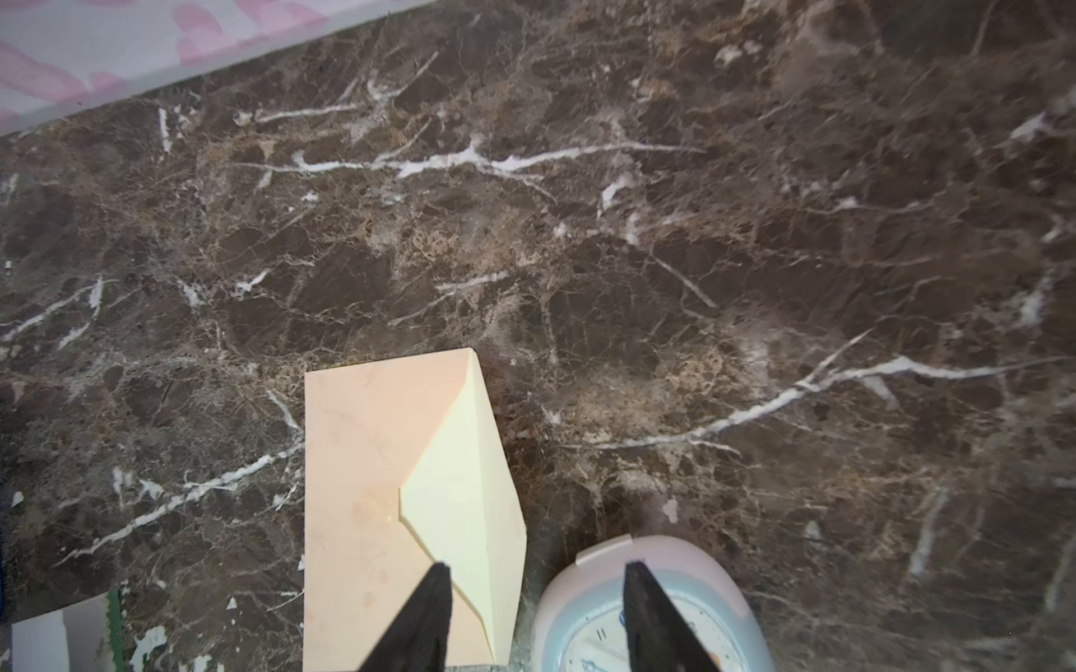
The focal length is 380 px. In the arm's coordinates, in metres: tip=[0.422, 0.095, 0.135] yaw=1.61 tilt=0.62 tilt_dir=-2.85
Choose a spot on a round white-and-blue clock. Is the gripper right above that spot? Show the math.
Round white-and-blue clock: at (591, 649)
Going straight down, the gripper lands at: (568, 462)
Gap right in the picture: about 0.012 m
Gap up in the picture: about -0.068 m
Picture right, in the arm's axes = (cos(yaw), sin(yaw)) = (cos(1.61), sin(1.61)) = (-0.039, 0.999)
Picture up, in the arm's axes = (-sin(yaw), cos(yaw)) = (-0.999, -0.039)
Move = gap right * picture right + gap up * picture up = 0.012 * (-0.039, 0.999) + (-0.068) * (-0.999, -0.039) = (0.067, 0.015) m
Goal = tip + move = (0.422, 0.095) + (0.067, 0.015) = (0.489, 0.110) m
Length of the move = sqrt(0.067^2 + 0.015^2) = 0.069 m
Lined up (within 0.02 m)? 0.069 >= 0.02, so no
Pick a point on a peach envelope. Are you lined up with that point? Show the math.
Peach envelope: at (360, 494)
Going straight down, the gripper lands at: (568, 462)
Gap right in the picture: about -0.125 m
Gap up in the picture: about -0.020 m
Picture right, in the arm's axes = (cos(yaw), sin(yaw)) = (cos(1.61), sin(1.61)) = (-0.039, 0.999)
Picture up, in the arm's axes = (-sin(yaw), cos(yaw)) = (-0.999, -0.039)
Move = gap right * picture right + gap up * picture up = -0.125 * (-0.039, 0.999) + (-0.020) * (-0.999, -0.039) = (0.025, -0.124) m
Goal = tip + move = (0.422, 0.095) + (0.025, -0.124) = (0.447, -0.029) m
Length of the move = sqrt(0.025^2 + (-0.124)^2) = 0.126 m
Lined up (within 0.02 m)? 0.126 >= 0.02, so no
